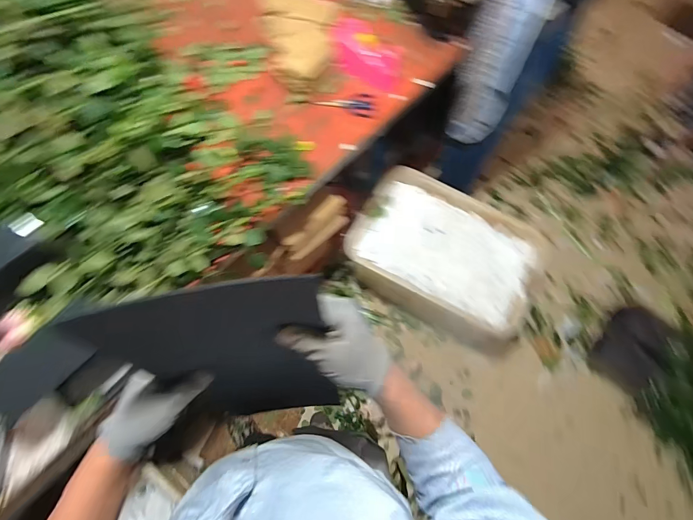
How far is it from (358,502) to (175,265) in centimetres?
57.6

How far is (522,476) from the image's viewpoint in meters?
1.44

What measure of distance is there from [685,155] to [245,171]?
2.56 m

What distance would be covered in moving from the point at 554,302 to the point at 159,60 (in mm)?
1774

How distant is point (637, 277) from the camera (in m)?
1.88

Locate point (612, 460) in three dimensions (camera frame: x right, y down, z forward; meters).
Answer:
(1.100, 0.831, 1.447)

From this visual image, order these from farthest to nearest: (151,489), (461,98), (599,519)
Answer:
1. (599,519)
2. (461,98)
3. (151,489)

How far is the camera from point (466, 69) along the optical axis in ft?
3.75

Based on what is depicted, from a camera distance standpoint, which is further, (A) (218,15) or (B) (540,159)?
(B) (540,159)

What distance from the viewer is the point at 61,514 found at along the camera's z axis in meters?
0.35

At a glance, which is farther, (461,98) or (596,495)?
(596,495)

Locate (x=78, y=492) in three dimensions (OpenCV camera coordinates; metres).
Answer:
(-0.281, 0.242, 0.356)

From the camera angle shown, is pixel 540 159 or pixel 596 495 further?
pixel 540 159

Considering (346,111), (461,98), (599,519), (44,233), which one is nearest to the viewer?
(44,233)

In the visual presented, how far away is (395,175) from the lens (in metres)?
1.42

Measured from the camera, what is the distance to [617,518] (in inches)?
54.75

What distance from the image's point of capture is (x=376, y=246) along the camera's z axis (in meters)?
1.44

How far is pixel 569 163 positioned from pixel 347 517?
7.461 feet

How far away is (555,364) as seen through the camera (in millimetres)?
1548

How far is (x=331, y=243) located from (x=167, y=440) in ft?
3.09

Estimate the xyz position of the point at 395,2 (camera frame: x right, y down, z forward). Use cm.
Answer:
(15.6, -83.7, 112.7)

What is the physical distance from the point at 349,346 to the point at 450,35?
1127mm

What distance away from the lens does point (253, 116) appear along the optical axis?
0.91 m
